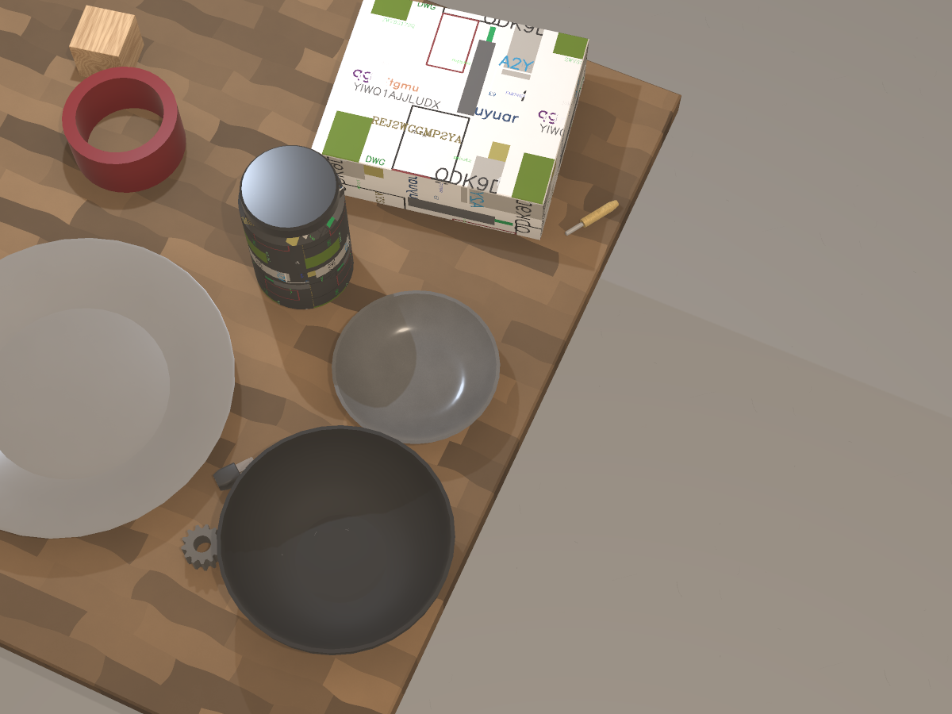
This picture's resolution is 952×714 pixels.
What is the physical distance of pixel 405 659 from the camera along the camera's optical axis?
1.249 meters

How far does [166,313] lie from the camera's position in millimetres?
1359

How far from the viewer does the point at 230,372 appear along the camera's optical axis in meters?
1.322

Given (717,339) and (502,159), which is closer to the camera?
(502,159)

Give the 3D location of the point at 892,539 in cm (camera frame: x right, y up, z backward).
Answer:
(55.4, -24.3, -215.0)

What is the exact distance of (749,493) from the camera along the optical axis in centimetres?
217.6

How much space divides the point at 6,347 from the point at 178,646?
30.0 cm

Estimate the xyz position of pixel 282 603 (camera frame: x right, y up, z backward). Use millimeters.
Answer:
(-150, -191, -1255)

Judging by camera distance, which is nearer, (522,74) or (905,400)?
(522,74)

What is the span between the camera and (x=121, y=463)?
4.298 feet

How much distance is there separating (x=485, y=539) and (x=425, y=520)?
2.899 feet

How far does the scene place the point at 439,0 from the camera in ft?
8.226

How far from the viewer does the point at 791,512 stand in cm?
216.5

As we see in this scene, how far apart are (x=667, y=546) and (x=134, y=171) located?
1018 mm

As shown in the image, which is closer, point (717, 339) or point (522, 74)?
point (522, 74)

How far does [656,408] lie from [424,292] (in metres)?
0.932

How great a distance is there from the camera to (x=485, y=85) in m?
1.392
